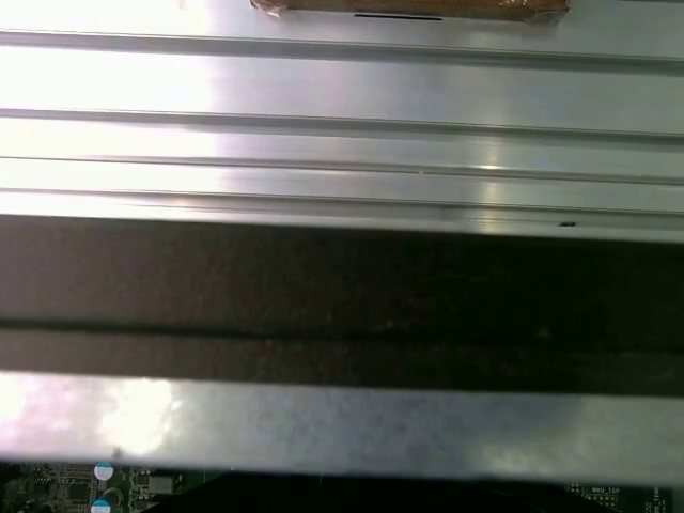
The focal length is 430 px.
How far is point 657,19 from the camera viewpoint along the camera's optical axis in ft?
0.71

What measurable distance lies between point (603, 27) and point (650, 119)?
5.3 cm

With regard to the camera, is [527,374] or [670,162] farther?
[670,162]

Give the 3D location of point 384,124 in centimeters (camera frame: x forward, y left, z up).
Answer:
(21.6, -2.3, 6.9)

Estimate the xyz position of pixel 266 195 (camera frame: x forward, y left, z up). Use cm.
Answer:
(21.6, 3.7, 3.4)

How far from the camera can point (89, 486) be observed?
0.573ft

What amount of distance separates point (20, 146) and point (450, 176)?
0.22m

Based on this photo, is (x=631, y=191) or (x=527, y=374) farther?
(x=631, y=191)

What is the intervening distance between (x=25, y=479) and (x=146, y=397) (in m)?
0.21

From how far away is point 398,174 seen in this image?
0.22 metres

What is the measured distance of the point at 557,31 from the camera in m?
0.21

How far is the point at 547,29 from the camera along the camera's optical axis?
0.704 feet

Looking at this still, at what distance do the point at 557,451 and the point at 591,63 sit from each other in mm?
252

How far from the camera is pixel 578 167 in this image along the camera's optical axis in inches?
8.59

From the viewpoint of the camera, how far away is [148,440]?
2.3 centimetres

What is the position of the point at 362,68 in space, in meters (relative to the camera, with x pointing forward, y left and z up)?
(0.215, -0.012, 0.098)

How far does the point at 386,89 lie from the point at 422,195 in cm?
5.7

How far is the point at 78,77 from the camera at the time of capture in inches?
8.32

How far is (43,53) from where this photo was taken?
0.21 m

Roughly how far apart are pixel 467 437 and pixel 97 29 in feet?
0.86

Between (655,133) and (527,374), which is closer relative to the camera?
(527,374)
